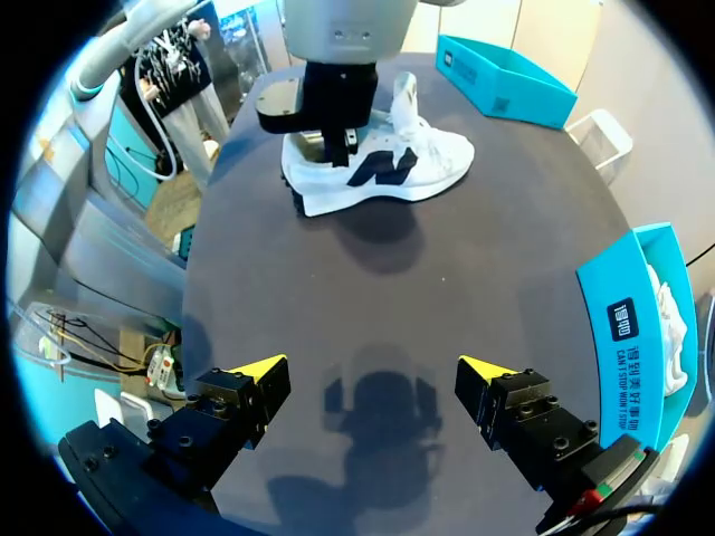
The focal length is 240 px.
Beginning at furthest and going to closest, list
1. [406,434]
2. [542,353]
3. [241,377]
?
1. [542,353]
2. [406,434]
3. [241,377]

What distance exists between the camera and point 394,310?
278 mm

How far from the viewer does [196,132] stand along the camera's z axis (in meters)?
0.92

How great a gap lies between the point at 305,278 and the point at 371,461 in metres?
0.25

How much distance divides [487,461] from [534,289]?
24.3cm

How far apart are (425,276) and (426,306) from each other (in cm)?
3.9

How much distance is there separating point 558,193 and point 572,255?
0.449 ft

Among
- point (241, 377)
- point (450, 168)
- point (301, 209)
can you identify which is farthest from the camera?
point (301, 209)

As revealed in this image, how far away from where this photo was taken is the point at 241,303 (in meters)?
0.29

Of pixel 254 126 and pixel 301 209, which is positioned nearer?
pixel 301 209

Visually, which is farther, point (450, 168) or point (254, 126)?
point (254, 126)

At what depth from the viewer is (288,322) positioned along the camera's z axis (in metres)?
0.28

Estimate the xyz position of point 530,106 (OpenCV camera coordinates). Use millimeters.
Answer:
(392, -421, 375)

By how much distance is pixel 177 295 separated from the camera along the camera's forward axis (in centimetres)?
52.8

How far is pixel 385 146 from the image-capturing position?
25.9 centimetres

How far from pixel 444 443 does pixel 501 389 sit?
0.22 metres

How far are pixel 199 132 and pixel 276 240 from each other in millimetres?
1417

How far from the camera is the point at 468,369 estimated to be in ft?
0.32

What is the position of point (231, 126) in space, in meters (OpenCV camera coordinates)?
(-0.391, -0.408, 0.466)

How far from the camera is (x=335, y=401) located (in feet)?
0.80

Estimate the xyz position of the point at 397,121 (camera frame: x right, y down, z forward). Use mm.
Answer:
(29, -185, 240)

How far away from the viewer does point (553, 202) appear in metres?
0.33

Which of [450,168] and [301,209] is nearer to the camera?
[450,168]
